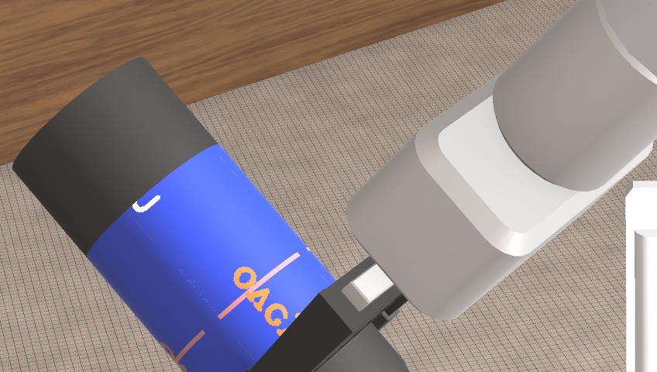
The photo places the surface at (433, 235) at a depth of 30.0 inches.
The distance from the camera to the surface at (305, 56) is 175.4 inches.
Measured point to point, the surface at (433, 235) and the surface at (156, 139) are 5.5 inches apart.
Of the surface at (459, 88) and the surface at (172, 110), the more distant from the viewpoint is the surface at (459, 88).
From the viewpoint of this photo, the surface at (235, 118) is 167.6 inches away.
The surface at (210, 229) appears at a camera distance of 33.8 inches.
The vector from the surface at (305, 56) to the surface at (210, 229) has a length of 141.9 inches.
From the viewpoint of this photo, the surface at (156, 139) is 34.0 inches away.
